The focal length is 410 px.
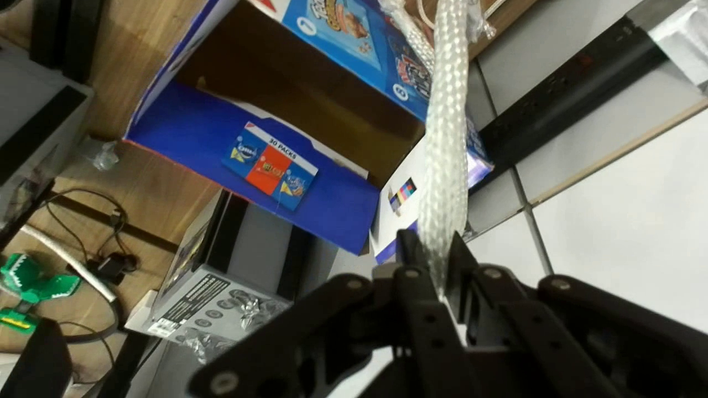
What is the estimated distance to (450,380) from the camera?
0.075m

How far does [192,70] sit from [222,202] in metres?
0.234

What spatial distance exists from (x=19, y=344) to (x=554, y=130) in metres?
1.513

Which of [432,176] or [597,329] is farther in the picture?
[432,176]

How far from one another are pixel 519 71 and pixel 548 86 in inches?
4.13

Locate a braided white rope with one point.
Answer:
(448, 110)

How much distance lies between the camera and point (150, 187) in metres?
0.707

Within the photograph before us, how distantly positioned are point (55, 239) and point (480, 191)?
838 millimetres

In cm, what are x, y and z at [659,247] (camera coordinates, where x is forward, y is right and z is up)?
(26.5, 19.8, -3.0)

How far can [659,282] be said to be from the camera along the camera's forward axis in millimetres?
256

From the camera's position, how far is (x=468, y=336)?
132 millimetres

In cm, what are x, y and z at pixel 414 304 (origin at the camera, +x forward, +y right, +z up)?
(10.3, 1.5, -2.6)

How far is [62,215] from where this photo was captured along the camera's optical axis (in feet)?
2.496

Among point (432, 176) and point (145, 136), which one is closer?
point (432, 176)

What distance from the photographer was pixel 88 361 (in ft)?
4.202

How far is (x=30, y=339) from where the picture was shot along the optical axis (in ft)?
2.068

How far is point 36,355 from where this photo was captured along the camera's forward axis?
0.625 metres

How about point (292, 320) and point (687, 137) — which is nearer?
point (292, 320)
